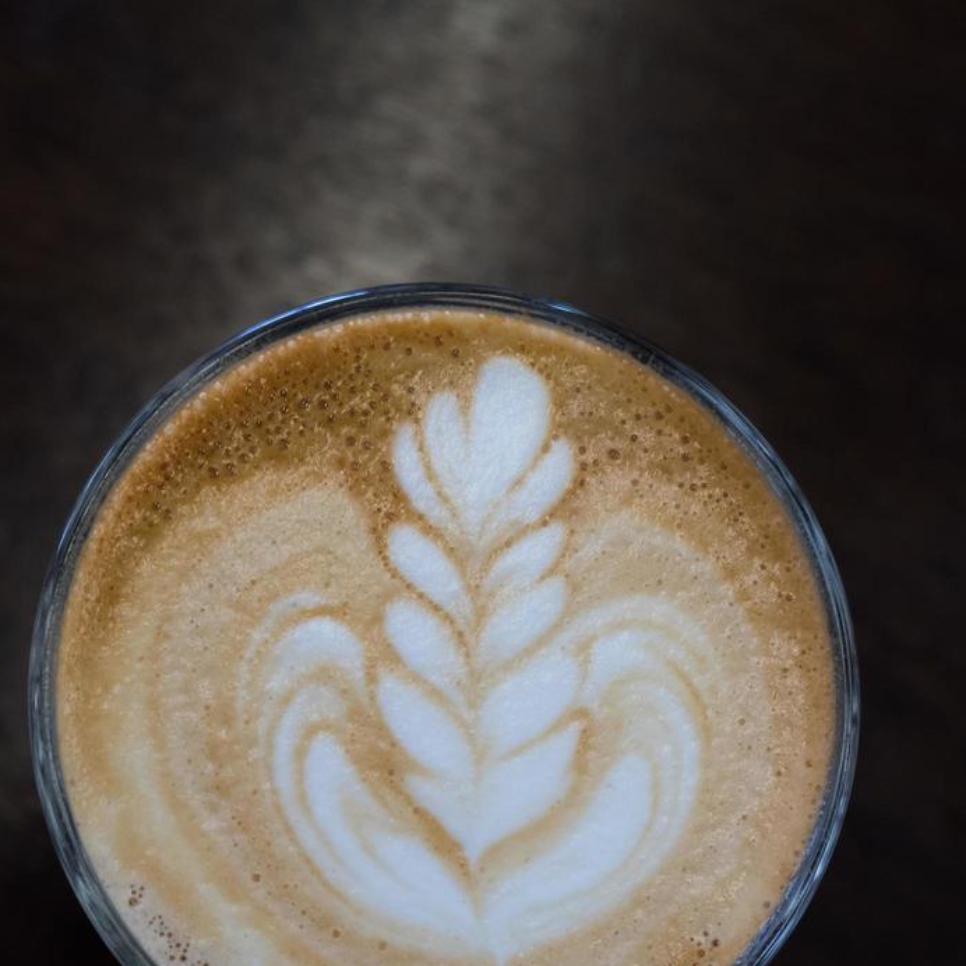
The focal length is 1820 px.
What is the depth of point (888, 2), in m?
0.216
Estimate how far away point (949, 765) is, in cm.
21.4
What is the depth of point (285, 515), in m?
0.186
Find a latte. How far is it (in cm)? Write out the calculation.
Location: (446, 702)
Edges: (106, 499), (778, 899)
Span in the image = √((778 − 106)² + (899 − 499)²) = 782 px
Actual span ≈ 8.0 cm
Depth = focal length × actual span / span in the image = 1820 × 8.0 / 782 = 18.6 cm
